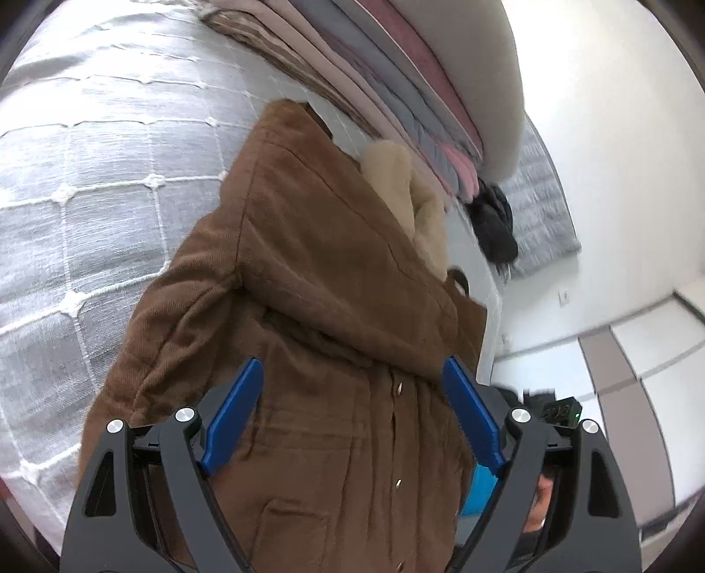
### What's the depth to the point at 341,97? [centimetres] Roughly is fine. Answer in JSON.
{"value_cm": 48}

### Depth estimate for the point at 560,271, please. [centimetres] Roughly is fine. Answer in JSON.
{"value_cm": 175}

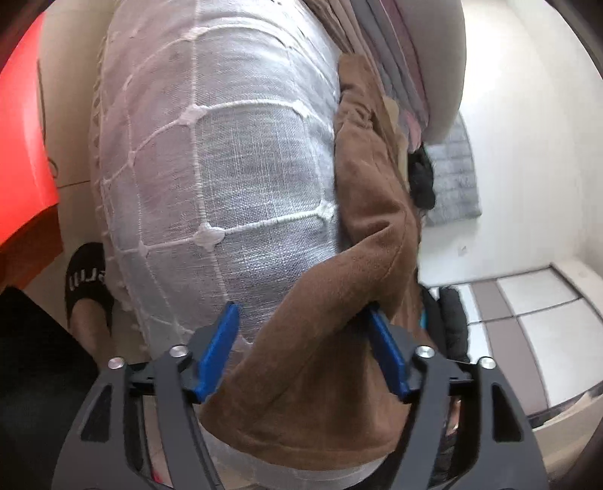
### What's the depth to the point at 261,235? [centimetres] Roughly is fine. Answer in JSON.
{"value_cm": 14}

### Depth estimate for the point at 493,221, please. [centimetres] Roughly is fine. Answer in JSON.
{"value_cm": 185}

